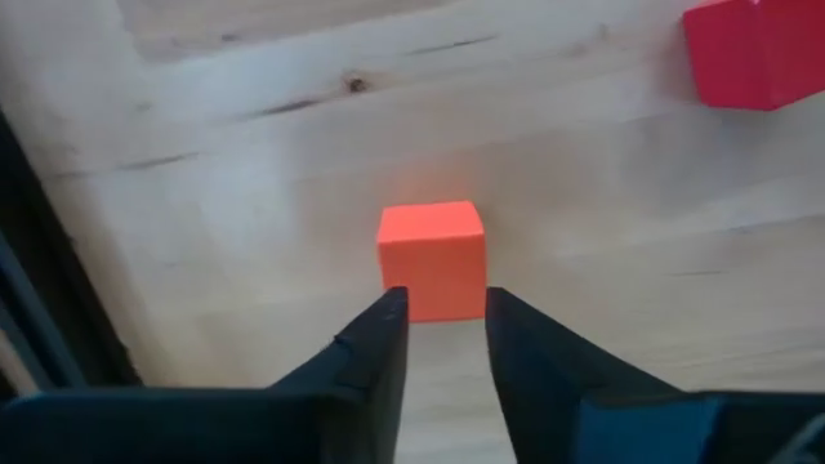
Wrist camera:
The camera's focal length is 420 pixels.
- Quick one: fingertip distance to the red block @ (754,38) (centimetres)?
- 9.9 centimetres
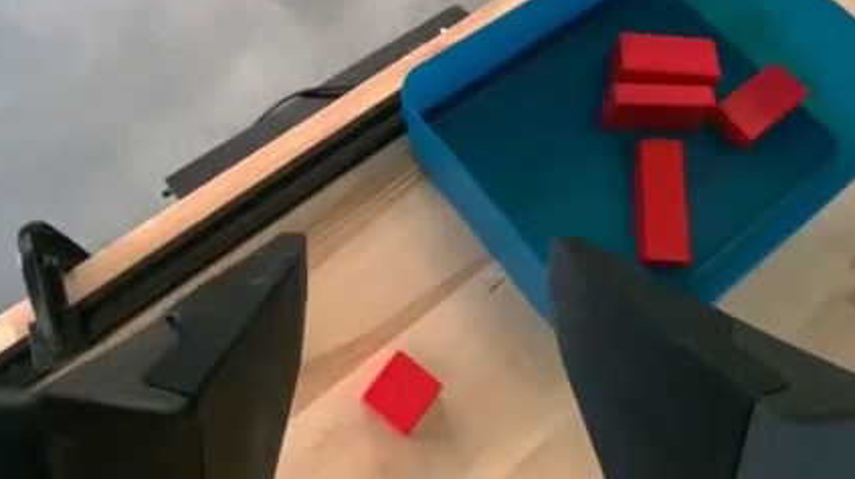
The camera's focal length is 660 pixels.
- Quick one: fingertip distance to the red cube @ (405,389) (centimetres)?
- 23.1 centimetres
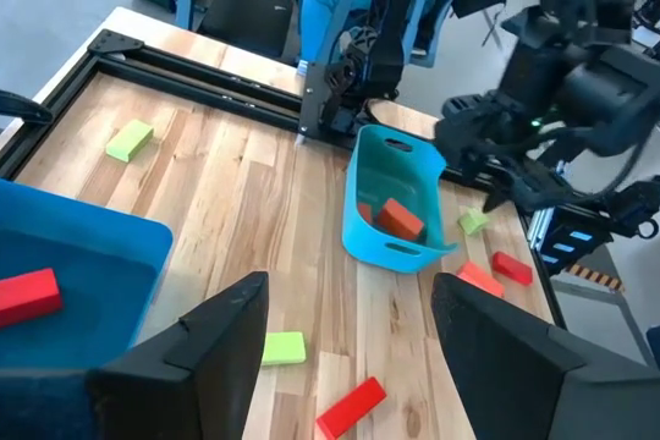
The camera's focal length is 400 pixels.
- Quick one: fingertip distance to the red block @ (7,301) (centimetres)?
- 35.2 centimetres
